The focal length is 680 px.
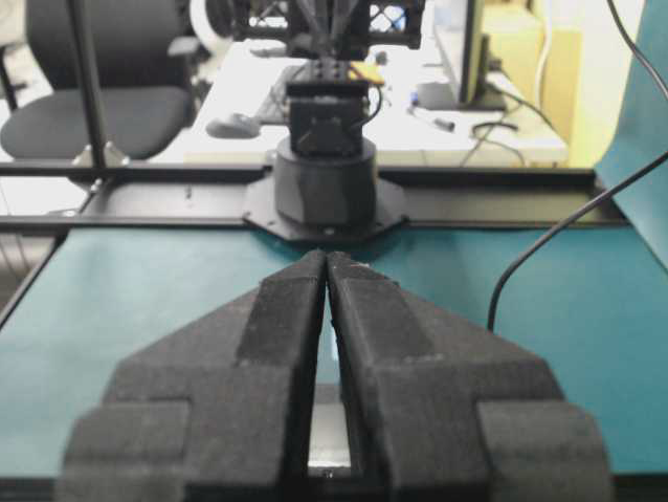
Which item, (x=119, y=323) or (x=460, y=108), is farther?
(x=460, y=108)

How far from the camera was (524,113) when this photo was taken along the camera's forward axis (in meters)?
1.427

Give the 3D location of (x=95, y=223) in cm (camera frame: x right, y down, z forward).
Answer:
(-29.3, -3.4, 82.8)

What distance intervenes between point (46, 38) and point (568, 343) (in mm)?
2029

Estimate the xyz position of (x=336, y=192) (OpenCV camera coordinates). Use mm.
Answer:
(4, -67, 764)

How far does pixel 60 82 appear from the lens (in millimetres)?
2211

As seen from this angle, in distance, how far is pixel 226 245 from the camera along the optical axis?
0.798 m

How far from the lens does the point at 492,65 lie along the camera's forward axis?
67.50 inches

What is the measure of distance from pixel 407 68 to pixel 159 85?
93.4 cm

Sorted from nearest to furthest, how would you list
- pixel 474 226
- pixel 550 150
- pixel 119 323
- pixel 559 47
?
pixel 119 323, pixel 474 226, pixel 550 150, pixel 559 47

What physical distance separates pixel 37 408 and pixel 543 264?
0.548 meters

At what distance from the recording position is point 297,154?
762mm

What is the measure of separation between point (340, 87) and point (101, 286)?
331 millimetres

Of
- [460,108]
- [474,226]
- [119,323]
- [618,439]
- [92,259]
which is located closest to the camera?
[618,439]

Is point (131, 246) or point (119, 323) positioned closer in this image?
point (119, 323)

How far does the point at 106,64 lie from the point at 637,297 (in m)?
1.921

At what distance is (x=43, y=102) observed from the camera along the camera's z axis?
2.165 meters

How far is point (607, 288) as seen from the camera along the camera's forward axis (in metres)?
0.730

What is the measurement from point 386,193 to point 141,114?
4.478 ft

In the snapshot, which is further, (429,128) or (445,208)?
(429,128)

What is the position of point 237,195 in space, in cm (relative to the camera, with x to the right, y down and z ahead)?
(-13.4, -7.7, 93.2)

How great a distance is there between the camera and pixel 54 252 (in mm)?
784

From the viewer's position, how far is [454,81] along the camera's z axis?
141.4cm
